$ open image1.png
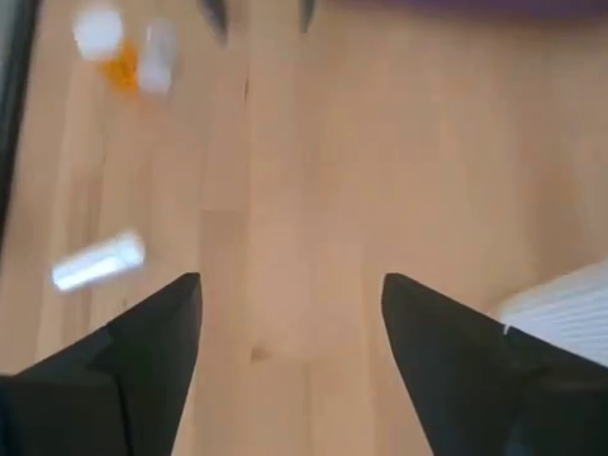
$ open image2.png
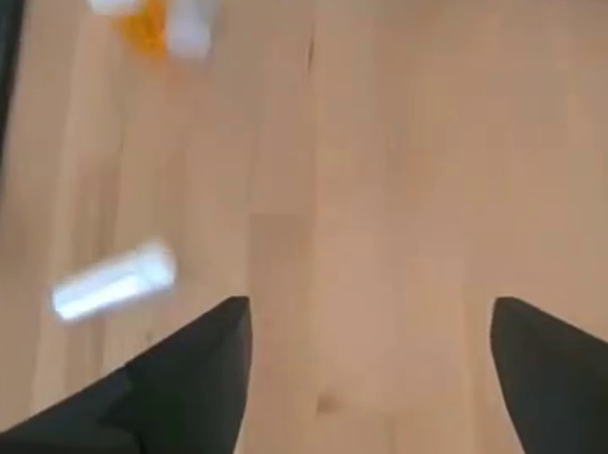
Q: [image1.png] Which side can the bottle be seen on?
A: Left
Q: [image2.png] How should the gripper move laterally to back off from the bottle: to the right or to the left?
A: Right
